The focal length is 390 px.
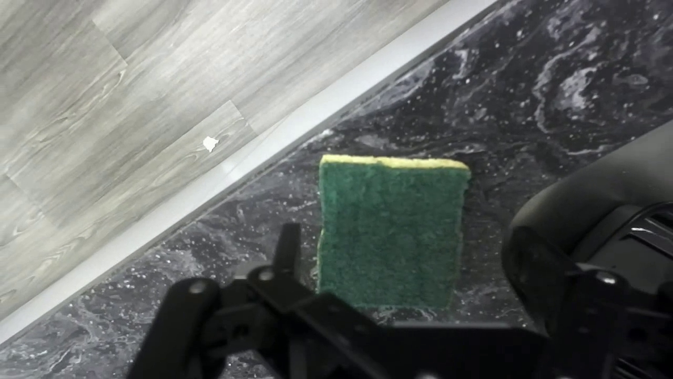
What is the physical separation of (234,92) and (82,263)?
889 millimetres

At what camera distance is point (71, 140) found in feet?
4.060

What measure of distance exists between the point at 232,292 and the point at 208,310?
0.015m

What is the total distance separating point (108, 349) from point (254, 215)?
0.466 ft

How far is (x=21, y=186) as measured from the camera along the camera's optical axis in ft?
4.319

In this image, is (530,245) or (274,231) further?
(274,231)

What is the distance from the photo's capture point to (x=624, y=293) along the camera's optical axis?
0.107 m

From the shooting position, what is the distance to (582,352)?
7.7 centimetres

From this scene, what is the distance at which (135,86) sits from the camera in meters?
1.148

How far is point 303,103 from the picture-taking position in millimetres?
1113

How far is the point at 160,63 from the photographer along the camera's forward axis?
111.7 centimetres

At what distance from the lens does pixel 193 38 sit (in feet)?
3.546

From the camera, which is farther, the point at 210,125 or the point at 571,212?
the point at 210,125

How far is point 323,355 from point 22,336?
267mm

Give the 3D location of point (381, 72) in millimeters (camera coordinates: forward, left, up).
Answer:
(1064, -126, 328)

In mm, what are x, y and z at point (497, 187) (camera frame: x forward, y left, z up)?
(195, -81, 2)

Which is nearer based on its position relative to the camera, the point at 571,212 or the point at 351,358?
the point at 351,358

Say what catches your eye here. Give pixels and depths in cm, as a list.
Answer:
- sponge (392, 231): 18.5 cm
- counter (573, 99): 17.8 cm
- wood-look floor (131, 89): 115.4 cm
